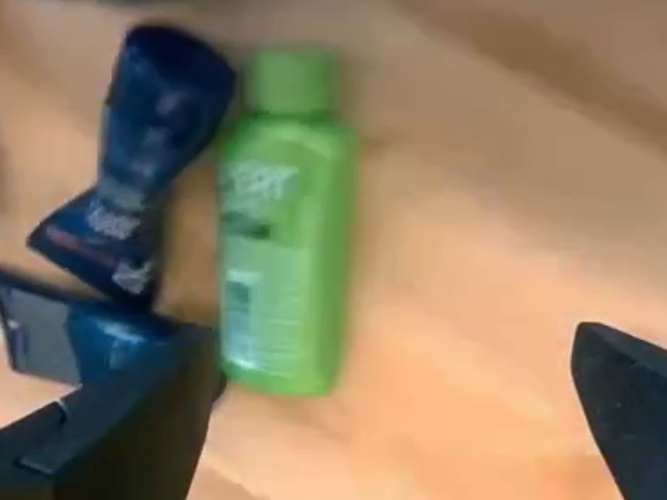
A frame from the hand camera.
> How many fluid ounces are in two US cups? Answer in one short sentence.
Two US cups hold 16 US fluid ounces.
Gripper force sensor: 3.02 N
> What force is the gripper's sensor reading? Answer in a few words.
3.02 N
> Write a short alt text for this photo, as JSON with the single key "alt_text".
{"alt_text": "Blurry view between dark gripper fingers of a green bottle beside dark blue containers on a tan surface"}
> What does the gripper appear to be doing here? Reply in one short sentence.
It seems to be reaching down toward some containers, perhaps to pick one up.
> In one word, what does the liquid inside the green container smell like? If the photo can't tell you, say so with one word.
Unknown
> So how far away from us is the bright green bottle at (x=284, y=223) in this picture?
16.2 cm.
